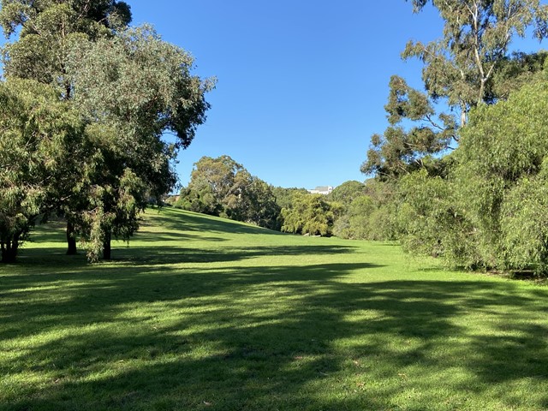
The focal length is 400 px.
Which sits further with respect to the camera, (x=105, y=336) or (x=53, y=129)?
(x=53, y=129)

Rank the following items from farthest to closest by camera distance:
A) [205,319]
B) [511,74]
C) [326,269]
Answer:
[511,74] > [326,269] > [205,319]

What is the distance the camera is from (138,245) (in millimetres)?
33375

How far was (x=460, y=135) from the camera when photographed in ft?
56.3

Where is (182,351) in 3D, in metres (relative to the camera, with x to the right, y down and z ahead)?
(-1.32, 2.11, 5.81)

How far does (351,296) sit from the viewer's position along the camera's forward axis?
436 inches

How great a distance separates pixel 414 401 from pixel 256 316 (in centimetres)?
435

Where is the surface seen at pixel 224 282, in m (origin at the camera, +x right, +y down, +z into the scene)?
(-1.61, 2.54, 13.20)

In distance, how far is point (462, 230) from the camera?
56.6 ft

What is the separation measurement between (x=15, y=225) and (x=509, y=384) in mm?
17052

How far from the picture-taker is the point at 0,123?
15.7m

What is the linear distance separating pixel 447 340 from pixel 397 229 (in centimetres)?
1378

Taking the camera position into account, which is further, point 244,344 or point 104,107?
point 104,107

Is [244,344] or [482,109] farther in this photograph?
[482,109]

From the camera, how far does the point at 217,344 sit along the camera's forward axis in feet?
20.2

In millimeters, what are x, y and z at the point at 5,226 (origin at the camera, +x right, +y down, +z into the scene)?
(-10444, 816, 15664)

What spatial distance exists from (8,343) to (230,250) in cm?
2584

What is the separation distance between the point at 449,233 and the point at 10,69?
91.8ft

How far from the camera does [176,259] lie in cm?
2295

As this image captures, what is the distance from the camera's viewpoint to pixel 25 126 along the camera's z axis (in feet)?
52.5

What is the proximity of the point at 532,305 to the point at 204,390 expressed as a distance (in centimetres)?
964

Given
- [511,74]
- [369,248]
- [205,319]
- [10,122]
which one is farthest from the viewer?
[369,248]

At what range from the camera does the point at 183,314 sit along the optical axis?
8.17 m
